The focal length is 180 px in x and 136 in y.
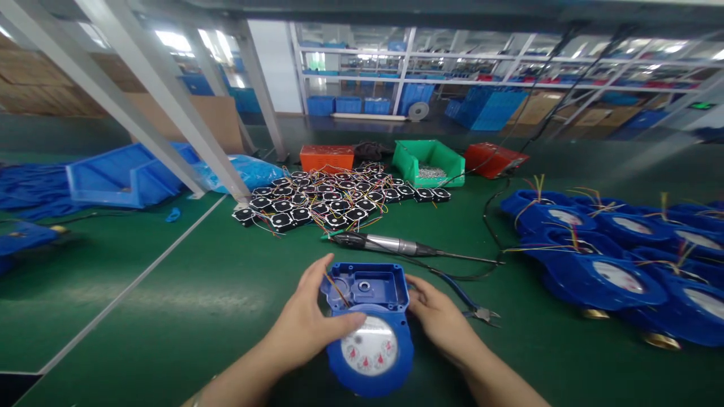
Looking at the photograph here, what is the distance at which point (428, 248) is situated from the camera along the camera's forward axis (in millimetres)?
350

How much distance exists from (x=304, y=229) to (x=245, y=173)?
264mm

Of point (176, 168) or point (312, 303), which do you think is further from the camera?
point (176, 168)

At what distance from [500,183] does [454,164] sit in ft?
0.75

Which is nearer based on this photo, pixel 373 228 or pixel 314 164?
pixel 373 228

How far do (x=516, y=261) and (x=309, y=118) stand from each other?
5.30m

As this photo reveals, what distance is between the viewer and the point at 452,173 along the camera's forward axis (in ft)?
1.83

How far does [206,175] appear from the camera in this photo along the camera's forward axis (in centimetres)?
46.5

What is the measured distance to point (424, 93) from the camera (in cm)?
362.0

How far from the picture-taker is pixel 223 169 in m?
0.38

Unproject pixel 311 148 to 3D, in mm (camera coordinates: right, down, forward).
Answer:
(-134, -239, 576)

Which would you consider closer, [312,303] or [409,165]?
[312,303]

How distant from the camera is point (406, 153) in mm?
558

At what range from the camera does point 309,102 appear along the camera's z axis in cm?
428.6

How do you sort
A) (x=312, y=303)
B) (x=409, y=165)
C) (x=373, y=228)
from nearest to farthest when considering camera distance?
(x=312, y=303)
(x=373, y=228)
(x=409, y=165)

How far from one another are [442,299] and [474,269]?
0.16 metres

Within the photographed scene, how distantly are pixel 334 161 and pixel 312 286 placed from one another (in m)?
0.47

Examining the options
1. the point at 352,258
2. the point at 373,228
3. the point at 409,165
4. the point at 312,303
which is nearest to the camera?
the point at 312,303

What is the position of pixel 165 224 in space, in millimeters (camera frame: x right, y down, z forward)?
(-425, 63, 405)

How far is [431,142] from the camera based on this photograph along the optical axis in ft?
2.08

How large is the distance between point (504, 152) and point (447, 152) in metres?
0.21

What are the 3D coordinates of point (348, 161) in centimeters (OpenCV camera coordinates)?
(-1.7, -17.7, 56.6)

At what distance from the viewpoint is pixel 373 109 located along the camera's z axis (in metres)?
4.01
